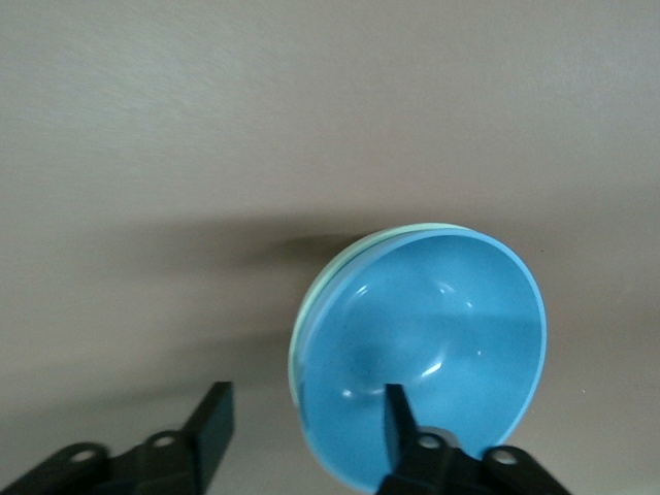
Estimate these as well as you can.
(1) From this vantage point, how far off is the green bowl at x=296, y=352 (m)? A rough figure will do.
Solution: 0.19 m
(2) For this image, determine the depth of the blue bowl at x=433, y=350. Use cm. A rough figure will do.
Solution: 24 cm
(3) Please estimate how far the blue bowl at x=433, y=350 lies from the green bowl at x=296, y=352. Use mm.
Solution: 97 mm
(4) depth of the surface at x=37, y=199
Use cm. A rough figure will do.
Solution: 20 cm
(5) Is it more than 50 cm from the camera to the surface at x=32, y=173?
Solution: no
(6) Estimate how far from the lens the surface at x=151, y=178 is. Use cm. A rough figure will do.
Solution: 21 cm
